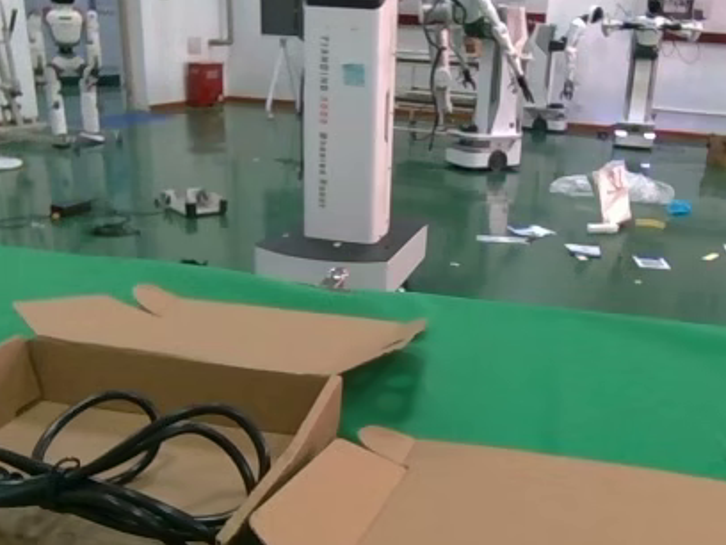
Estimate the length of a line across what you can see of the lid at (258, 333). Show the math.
Real size ~ 31.4 cm
Edges: (17, 302), (391, 351)
Size in the image = sqrt((391 - 17)**2 + (351 - 302)**2) = 377 px
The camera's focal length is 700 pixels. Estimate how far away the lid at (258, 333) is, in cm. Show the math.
Depth = focal length * real size / size in the image = 700 * 31.4 / 377 = 58.3 cm
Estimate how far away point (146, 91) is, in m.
6.436
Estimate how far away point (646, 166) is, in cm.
608.3
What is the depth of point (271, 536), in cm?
31.6
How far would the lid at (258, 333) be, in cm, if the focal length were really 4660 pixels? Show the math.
Depth = focal length * real size / size in the image = 4660 * 31.4 / 377 = 388.1 cm
